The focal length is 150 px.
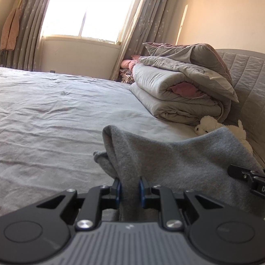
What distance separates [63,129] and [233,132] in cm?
73.0

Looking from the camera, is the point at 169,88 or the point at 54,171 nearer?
the point at 54,171

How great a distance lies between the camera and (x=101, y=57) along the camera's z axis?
2167 mm

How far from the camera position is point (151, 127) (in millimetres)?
604

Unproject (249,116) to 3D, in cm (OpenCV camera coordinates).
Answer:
(69.6, -11.1, 70.9)

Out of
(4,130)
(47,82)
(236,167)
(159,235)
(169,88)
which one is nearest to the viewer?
(159,235)

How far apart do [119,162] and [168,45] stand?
1062 millimetres

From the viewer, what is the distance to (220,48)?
42.17 inches

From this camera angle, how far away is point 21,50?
5.298 feet

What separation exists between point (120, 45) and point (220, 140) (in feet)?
7.956

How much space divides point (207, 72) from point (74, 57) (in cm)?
211.0

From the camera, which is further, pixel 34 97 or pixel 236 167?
pixel 34 97

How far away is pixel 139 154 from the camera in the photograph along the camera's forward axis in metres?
0.172

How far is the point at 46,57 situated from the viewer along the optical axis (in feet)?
6.271

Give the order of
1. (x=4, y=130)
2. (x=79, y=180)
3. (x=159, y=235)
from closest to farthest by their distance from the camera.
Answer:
(x=159, y=235) < (x=79, y=180) < (x=4, y=130)

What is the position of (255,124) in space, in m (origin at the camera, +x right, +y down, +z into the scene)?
(0.700, -0.063, 0.662)

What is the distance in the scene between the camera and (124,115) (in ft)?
2.099

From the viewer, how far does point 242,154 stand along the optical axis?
179 mm

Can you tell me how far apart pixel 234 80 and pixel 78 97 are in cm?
103.3

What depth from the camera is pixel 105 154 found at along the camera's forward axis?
16.3 centimetres

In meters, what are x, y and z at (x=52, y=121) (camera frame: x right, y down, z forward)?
(-0.253, -0.039, 0.439)

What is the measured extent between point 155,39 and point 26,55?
2050 mm

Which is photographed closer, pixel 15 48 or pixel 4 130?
pixel 4 130
